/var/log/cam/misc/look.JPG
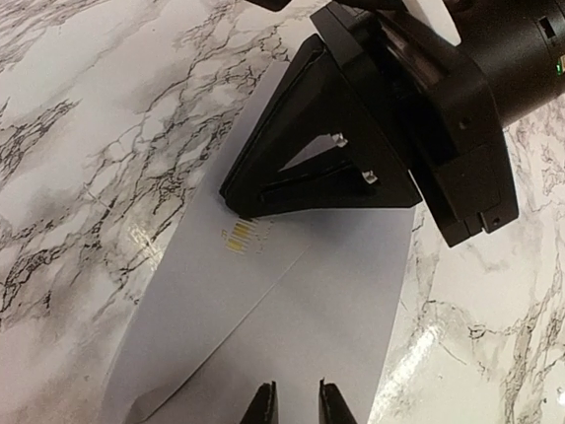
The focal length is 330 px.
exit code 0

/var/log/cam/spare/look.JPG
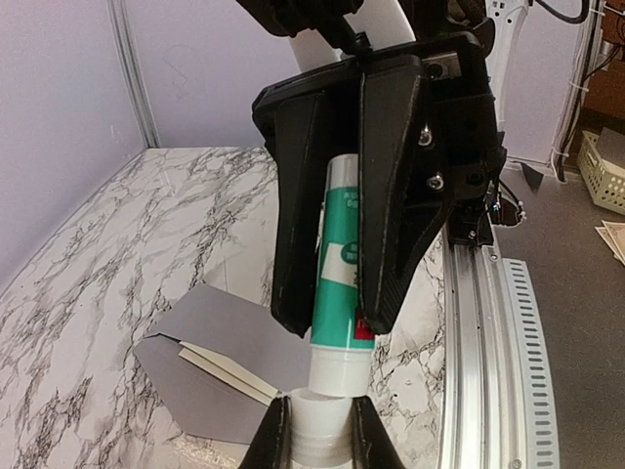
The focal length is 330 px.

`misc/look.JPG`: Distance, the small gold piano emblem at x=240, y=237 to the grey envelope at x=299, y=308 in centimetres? 4.2
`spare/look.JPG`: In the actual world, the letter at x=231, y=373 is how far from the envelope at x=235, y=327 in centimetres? 6.5
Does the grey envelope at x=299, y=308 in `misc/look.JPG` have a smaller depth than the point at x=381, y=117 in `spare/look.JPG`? no
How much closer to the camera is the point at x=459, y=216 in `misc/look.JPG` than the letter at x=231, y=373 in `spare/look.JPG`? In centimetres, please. 21.2
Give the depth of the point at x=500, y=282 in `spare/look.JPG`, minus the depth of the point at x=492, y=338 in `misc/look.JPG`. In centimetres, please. 23.0
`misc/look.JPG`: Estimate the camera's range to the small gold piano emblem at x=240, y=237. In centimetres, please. 15.1
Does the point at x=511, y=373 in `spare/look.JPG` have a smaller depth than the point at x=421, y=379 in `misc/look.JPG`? no
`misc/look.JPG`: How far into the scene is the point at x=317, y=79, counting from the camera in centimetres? 9.6
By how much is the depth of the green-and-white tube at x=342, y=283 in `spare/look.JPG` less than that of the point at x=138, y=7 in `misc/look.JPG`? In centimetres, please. 11.9
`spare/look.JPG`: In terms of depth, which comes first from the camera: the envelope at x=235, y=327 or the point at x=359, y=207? point at x=359, y=207
